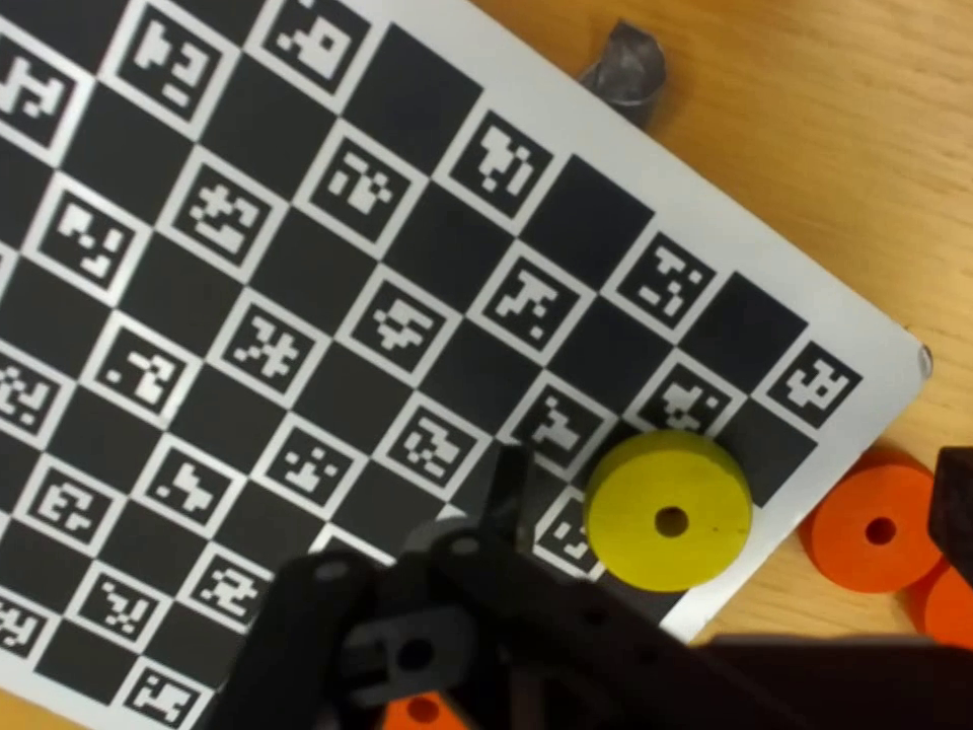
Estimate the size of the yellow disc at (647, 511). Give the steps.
Real span ≈ 3.6 cm
Endpoints: (585, 511), (751, 511)
Span in pixels = 751 - 585 = 166 px
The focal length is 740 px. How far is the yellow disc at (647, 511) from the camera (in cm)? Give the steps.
Depth = focal length · real span / span in pixels = 740 · 3.6 / 166 = 16.0 cm
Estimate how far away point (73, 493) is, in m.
0.169
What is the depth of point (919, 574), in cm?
18.6
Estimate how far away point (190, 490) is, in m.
0.169
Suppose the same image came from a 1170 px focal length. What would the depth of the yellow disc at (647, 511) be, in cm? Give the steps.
Depth = focal length · real span / span in pixels = 1170 · 3.6 / 166 = 25.4 cm
